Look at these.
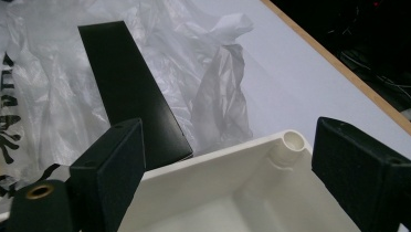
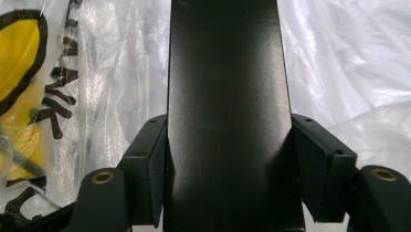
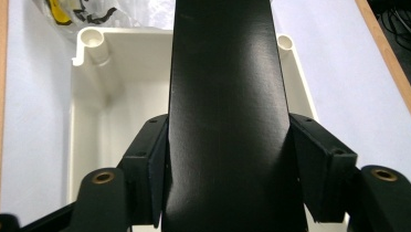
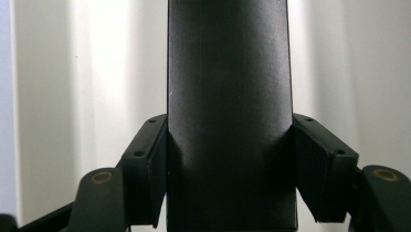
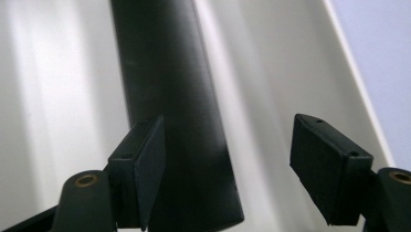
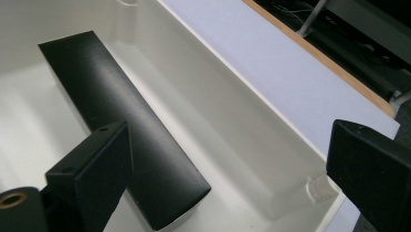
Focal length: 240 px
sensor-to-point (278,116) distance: 7.8 inches
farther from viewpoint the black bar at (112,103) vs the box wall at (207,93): the box wall
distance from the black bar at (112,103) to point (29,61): 5.1 inches
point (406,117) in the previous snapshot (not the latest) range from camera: 9.5 inches
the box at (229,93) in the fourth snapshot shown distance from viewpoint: 3.1 inches
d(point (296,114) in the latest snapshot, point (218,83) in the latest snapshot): 5.8 inches
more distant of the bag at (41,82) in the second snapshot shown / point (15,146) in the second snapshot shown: the bag at (41,82) in the second snapshot shown
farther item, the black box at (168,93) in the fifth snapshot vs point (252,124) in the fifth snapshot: point (252,124) in the fifth snapshot
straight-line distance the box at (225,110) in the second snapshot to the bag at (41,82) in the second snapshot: 5.1 inches
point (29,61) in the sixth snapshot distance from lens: 9.7 inches
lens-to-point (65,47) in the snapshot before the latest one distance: 7.0 inches
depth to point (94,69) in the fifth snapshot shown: 7.0 inches
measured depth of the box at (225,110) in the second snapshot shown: 3.6 inches
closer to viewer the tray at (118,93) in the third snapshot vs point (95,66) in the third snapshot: point (95,66) in the third snapshot
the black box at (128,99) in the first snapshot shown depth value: 8.0 inches
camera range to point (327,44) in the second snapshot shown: 8.1 inches
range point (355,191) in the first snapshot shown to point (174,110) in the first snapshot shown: 8.4 inches
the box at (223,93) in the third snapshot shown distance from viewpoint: 3.7 inches
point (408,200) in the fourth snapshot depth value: 2.2 inches
